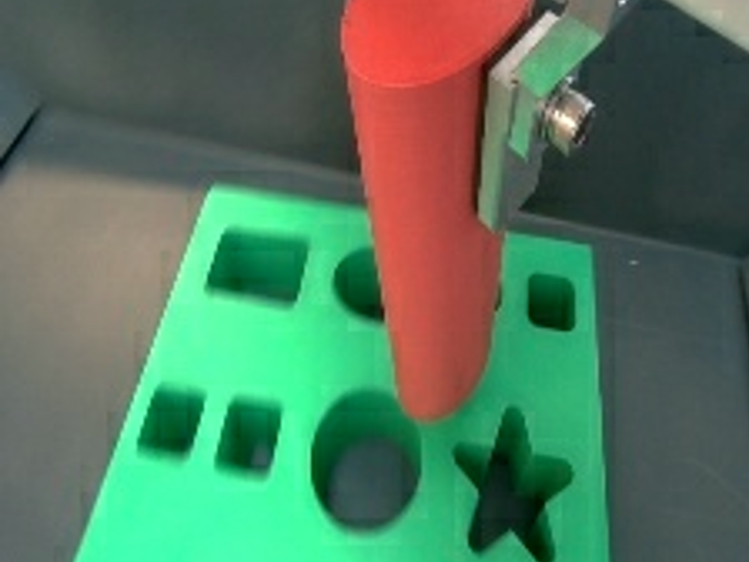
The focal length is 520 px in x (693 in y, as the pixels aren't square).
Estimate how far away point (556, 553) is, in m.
0.226
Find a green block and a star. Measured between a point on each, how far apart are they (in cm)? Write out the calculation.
Green block: pixel (212, 533), depth ≈ 22.6 cm
Star: pixel (516, 483), depth ≈ 27.4 cm
Difference in the image plane ≈ 14.2 cm
Depth difference = 27.4 − 22.6 = 4.8 cm
Straight-line distance = √(difference in the image plane² + depth difference²) = √(14.2² + 4.8²) = 15.0 cm
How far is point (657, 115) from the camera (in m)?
0.320
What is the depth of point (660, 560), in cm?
27.2
